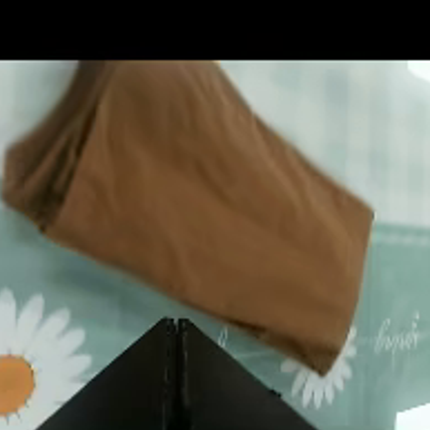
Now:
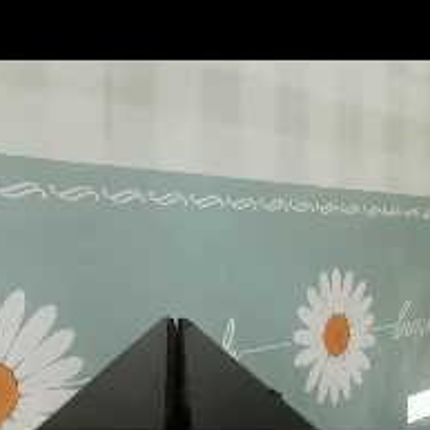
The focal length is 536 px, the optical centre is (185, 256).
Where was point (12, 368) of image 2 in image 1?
[29, 361]
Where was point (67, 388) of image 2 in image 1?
[76, 382]
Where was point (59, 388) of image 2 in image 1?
[68, 381]
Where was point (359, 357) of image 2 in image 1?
[342, 367]
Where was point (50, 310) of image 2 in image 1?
[64, 312]
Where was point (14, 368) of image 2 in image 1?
[31, 361]
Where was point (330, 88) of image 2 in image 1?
[319, 120]
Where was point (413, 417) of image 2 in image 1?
[392, 426]
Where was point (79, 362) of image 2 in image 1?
[87, 358]
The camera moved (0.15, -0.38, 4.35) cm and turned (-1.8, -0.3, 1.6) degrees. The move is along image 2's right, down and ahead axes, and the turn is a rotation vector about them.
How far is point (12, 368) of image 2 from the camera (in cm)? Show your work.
Same point in image 1: (29, 361)
Lens distortion: small
With the camera's turn undone = (29, 361) rotated by (1.8, 0.3, -1.6) degrees = (36, 348)
Disparity in x = 36 − 12 = 24 px
Pixels from centre = 36 − 185 = -149 px
Depth = (focal length × move right − pixels from centre × move ahead) / disparity = (536 × 0.15 − (-149) × 4.35) / 24 = (80.4 − (-648.15)) / 24 = 728.55 / 24 = 30.4 cm
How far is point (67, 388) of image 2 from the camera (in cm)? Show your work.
Same point in image 1: (76, 382)
Lens distortion: small
With the camera's turn undone = (76, 382) rotated by (1.8, 0.3, -1.6) degrees = (83, 367)
Disparity in y = 367 − 388 = -21 px
Pixels from centre = 367 − 256 = 111 px
Depth = (focal length × move down − pixels from centre × move ahead) / disparity = (536 × (-0.38) − 111 × 4.35) / (-21) = (-203.68 − 482.85) / (-21) = -686.53 / (-21) = 32.7 cm
